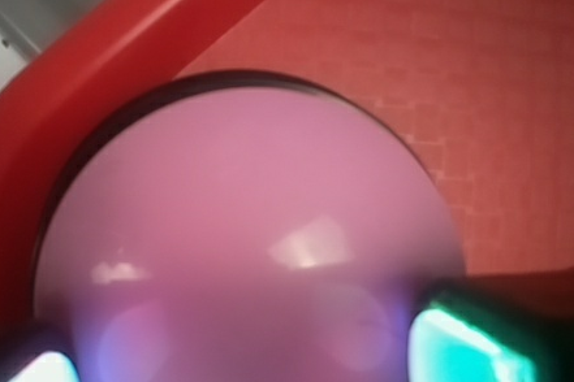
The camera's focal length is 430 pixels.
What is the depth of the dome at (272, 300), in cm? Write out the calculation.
Real size ≈ 5.9 cm
Opposite edges: (43, 236), (406, 338)
Size in the image = √((406 - 43)² + (338 - 236)²) = 377 px
Distance = focal length × real size / size in the image = 430 × 5.9 / 377 = 6.7 cm
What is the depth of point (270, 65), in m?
0.099
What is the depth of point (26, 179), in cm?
8.3
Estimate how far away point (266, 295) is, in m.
0.065
